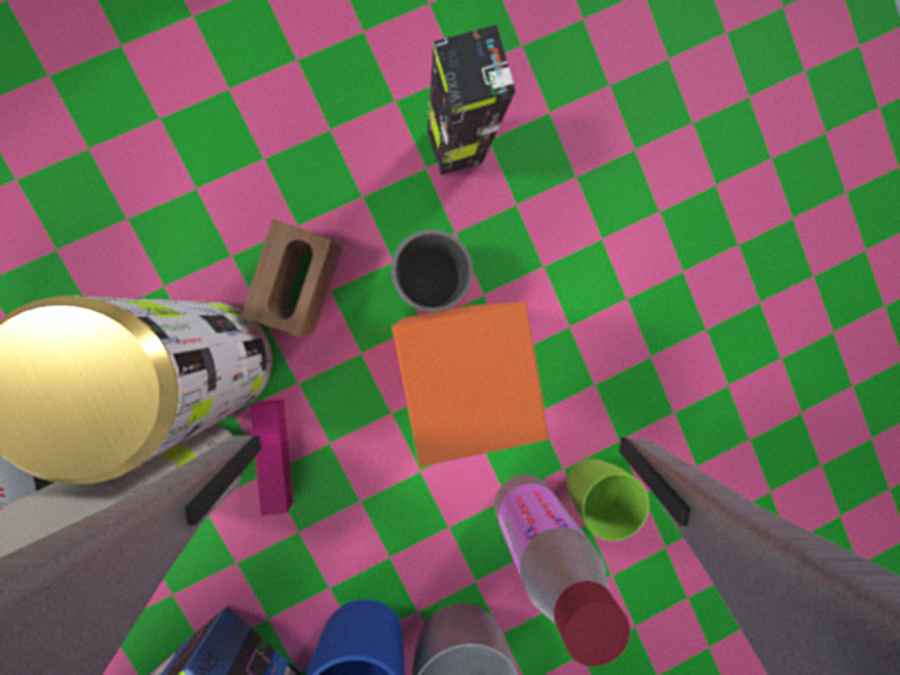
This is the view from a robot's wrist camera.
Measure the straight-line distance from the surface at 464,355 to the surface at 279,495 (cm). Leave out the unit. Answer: 19.4
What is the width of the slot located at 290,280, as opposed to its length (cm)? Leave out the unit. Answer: 1.6
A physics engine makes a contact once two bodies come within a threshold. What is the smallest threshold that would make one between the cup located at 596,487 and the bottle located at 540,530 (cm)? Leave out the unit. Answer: 0.8
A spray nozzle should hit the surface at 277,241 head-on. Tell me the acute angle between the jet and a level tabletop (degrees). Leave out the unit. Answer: 89
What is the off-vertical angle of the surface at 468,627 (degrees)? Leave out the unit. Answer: 3
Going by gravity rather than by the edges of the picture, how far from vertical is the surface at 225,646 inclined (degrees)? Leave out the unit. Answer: 0
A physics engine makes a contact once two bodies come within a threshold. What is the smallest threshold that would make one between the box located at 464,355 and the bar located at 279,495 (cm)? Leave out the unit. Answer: 9.0
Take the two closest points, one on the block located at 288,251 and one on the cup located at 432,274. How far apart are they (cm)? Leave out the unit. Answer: 3.9
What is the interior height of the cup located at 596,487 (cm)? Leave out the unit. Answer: 2.9
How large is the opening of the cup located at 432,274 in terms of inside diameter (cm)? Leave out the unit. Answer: 4.2
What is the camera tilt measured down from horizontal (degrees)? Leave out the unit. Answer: 83
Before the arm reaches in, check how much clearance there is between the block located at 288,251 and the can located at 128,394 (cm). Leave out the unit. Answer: 0.4
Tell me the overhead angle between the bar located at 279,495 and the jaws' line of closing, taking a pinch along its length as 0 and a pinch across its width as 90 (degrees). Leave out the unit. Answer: 86
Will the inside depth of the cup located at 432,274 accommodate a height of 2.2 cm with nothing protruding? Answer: yep
